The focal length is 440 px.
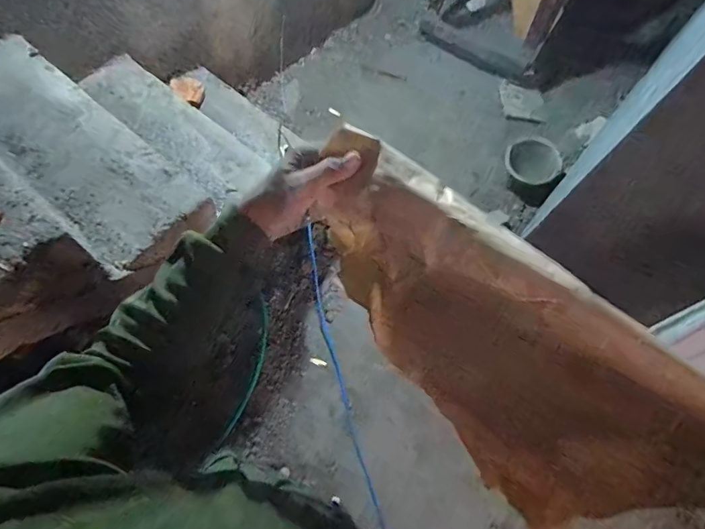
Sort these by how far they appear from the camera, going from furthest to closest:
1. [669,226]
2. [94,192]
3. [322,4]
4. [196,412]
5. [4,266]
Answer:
[322,4] > [196,412] > [669,226] > [94,192] > [4,266]

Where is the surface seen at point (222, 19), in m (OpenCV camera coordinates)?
(-0.500, -0.940, 1.631)

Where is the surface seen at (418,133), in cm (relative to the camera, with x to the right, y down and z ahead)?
(33.0, -66.1, 220.4)

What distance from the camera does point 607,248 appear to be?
110.7 centimetres

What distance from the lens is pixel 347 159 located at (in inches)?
16.14

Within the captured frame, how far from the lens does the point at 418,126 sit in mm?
2210

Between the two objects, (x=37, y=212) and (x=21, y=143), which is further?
(x=21, y=143)

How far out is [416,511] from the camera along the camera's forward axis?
150.4 centimetres

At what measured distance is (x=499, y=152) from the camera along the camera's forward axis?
6.720 feet

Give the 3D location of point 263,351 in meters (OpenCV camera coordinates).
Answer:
(-0.313, 0.302, 1.551)

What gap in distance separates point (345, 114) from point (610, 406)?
2.020 metres

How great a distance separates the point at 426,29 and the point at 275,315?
5.612 feet

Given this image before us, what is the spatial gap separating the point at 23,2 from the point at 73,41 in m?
0.152

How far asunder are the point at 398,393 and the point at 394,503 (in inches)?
13.86

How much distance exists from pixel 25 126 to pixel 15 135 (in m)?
0.031

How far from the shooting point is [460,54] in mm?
2336

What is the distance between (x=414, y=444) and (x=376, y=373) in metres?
0.267

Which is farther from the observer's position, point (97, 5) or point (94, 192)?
point (97, 5)

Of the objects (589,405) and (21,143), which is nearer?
(589,405)

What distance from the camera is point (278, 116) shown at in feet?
6.827

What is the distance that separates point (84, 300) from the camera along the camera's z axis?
2.545ft

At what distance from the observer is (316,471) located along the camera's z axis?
1.420 metres

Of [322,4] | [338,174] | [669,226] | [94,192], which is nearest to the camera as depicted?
[338,174]
